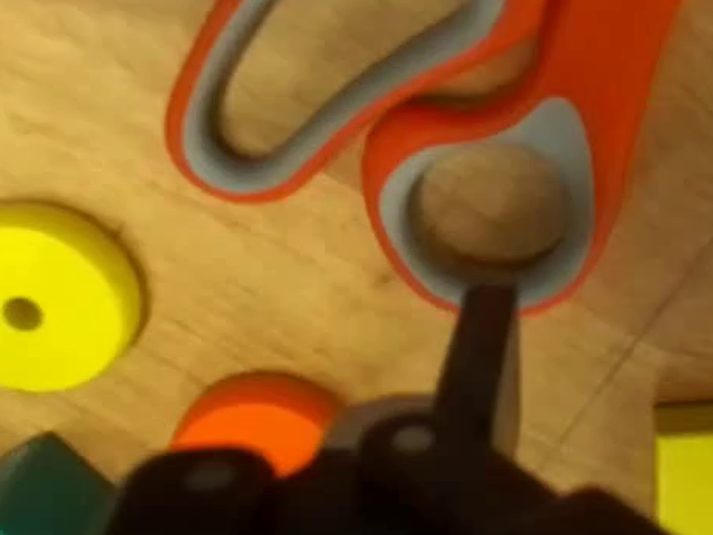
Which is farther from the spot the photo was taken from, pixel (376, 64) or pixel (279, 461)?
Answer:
pixel (279, 461)
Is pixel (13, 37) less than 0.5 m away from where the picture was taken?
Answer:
yes
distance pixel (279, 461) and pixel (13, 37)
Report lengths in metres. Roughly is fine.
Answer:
0.09
